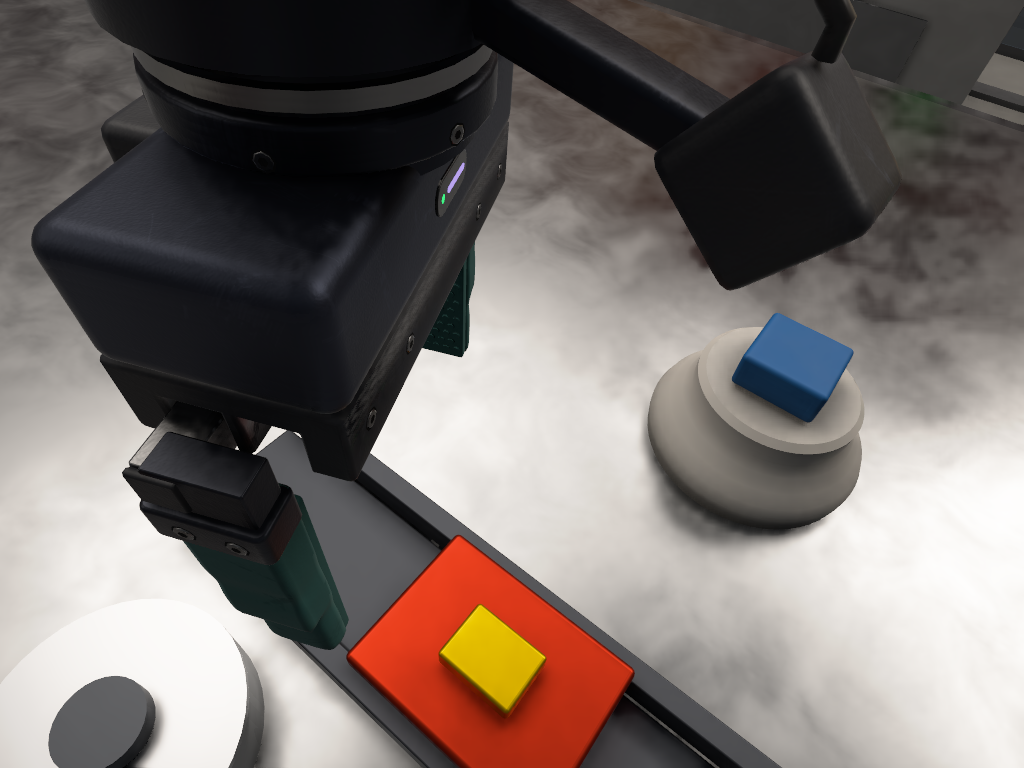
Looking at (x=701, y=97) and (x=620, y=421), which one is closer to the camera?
(x=701, y=97)

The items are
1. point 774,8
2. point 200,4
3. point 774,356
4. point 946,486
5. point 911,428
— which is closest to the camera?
point 200,4

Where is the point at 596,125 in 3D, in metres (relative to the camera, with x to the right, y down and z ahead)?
(0.093, -0.286, 0.681)

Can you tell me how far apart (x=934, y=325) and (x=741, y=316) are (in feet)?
0.531

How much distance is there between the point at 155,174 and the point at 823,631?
372 millimetres

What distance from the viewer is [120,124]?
0.122 metres

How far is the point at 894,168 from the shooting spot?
0.287ft

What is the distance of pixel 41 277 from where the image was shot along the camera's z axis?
1.553 feet

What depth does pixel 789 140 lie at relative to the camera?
77 mm

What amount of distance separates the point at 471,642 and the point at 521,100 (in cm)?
61.7

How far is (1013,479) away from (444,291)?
0.448m

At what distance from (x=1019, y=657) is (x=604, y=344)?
0.303 m

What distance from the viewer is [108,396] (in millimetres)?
407

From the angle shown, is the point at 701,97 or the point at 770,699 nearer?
the point at 701,97

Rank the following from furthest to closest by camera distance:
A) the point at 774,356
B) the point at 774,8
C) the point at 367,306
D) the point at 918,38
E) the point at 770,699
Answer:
the point at 774,8
the point at 918,38
the point at 774,356
the point at 770,699
the point at 367,306

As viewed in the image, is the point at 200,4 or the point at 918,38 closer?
the point at 200,4

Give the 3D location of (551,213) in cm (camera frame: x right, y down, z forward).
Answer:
(3.7, -15.8, 57.0)

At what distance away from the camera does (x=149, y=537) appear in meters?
0.347

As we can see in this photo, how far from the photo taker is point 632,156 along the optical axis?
64.4 centimetres

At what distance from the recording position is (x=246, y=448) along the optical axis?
0.390ft

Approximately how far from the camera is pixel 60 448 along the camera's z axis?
0.380 meters

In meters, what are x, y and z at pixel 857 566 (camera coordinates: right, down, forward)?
(0.204, 0.108, 0.364)

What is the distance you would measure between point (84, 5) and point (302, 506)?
3.216ft
